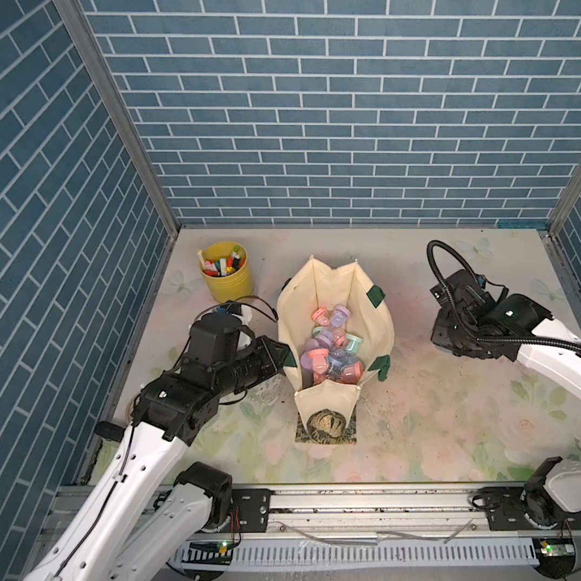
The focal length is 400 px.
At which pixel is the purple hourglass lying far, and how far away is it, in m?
(338, 314), 0.950 m
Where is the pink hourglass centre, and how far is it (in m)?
(319, 314), 0.971 m
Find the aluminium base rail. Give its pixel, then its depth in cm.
(317, 532), 73.6 cm
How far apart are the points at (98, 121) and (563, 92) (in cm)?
108.6
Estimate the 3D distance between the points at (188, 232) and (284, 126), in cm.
48.2
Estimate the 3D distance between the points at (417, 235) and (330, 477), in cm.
72.1
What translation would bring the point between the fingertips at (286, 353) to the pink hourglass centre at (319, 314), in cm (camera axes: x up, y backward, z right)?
4.4, -22.4, 4.4
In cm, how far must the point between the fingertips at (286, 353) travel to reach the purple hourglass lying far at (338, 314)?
22.7
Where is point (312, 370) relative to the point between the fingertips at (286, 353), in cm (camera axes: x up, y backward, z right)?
-5.2, -6.8, 4.1
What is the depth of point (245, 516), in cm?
74.1
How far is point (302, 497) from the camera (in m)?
0.780
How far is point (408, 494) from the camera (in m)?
0.786
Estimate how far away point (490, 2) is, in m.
0.799
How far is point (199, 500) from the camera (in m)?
0.619
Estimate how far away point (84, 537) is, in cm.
40.9
